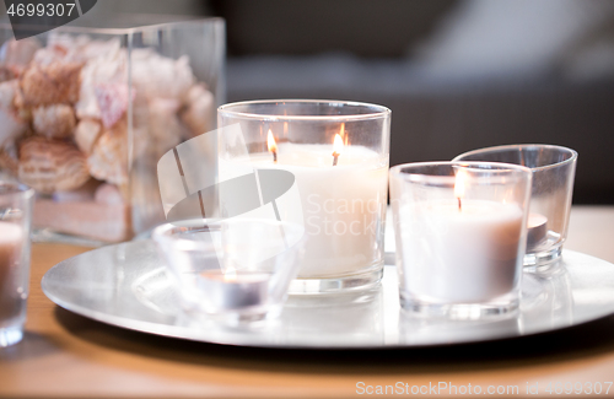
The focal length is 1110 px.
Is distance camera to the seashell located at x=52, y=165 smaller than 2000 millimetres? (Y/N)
Y
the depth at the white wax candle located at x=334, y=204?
approx. 622 millimetres
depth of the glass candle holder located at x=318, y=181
approx. 618 millimetres
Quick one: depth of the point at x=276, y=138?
approx. 628 millimetres
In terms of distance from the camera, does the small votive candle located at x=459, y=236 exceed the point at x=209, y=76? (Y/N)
N
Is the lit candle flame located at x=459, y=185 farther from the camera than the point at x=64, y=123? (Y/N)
N
